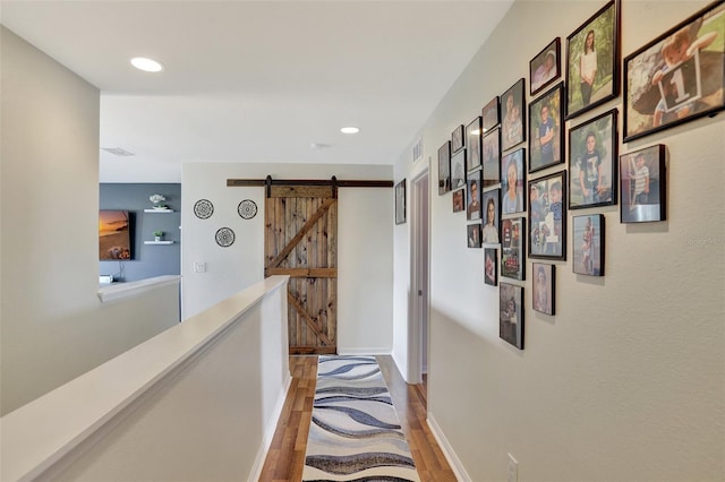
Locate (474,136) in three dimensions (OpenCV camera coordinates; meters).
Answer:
(0.57, -0.53, 1.91)

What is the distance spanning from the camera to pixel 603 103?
98cm

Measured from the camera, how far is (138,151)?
391 cm

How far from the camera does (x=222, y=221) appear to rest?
4.55 meters

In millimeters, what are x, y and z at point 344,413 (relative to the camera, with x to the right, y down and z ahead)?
(-138, 1358, 2945)

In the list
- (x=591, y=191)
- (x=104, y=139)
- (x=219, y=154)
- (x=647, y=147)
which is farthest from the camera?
(x=219, y=154)

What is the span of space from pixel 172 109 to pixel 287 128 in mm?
856

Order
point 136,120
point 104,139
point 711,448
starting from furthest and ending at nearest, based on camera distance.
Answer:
point 104,139
point 136,120
point 711,448

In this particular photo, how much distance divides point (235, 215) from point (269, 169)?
0.70 metres

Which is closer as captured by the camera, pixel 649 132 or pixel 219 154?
pixel 649 132

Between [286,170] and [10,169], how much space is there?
2997 millimetres

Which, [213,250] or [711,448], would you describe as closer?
[711,448]

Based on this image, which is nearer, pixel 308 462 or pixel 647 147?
pixel 647 147

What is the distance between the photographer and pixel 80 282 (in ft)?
7.30

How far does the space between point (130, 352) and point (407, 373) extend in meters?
3.02

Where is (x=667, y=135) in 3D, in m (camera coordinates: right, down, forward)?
(0.65, -0.23, 0.80)

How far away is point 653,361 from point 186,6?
1.91 m

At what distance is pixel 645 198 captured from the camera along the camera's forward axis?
85 centimetres

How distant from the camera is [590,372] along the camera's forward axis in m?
1.04

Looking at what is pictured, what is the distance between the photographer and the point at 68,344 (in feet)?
6.89

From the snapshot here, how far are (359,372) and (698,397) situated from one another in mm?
3442

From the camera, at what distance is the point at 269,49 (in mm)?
1812

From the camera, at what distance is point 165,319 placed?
3.37 m
